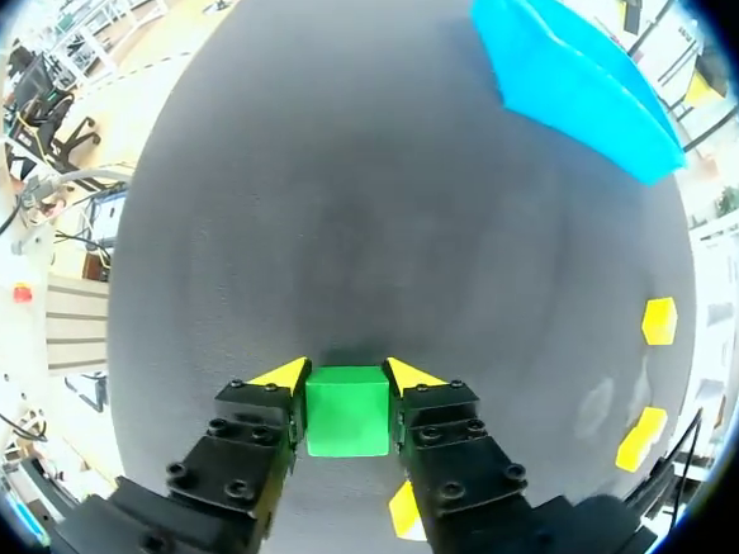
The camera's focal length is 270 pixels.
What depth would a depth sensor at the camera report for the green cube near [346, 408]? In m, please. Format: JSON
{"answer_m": 0.084}
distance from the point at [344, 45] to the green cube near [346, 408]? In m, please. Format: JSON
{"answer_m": 0.210}
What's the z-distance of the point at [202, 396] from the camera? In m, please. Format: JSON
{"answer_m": 0.103}
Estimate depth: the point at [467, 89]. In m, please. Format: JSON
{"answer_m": 0.132}
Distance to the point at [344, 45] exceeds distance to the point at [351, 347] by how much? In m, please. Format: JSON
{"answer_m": 0.021}
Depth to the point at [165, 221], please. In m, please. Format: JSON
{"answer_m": 0.112}
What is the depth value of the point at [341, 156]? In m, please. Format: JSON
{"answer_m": 0.121}
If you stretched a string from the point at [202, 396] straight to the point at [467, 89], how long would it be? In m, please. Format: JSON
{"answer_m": 0.231}
